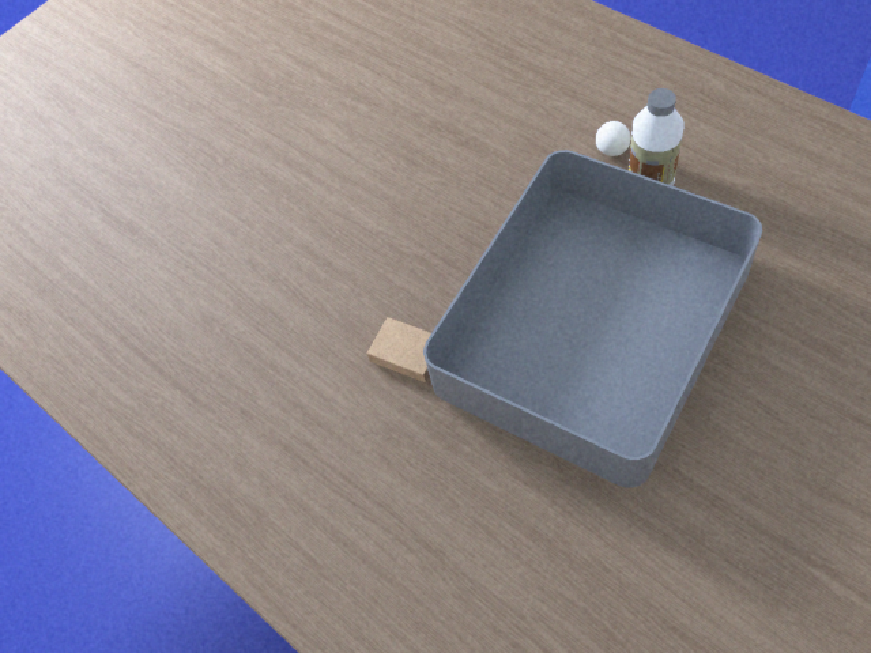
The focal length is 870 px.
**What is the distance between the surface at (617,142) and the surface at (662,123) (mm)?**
105 mm

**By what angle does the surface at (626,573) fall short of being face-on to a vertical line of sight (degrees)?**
0 degrees

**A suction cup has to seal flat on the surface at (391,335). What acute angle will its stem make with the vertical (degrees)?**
0 degrees

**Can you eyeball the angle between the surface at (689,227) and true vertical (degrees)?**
1 degree

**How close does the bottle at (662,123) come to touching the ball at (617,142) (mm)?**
17 mm

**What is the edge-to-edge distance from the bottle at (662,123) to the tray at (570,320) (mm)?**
32 mm

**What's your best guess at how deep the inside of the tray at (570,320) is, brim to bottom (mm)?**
75 mm

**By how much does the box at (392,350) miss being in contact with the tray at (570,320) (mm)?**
5 mm

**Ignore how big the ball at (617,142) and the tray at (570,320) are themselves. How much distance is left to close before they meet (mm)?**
62 mm

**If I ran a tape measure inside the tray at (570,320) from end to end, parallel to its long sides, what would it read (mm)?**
313 mm

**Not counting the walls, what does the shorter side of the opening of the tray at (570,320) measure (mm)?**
250 mm

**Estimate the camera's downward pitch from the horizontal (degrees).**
59 degrees

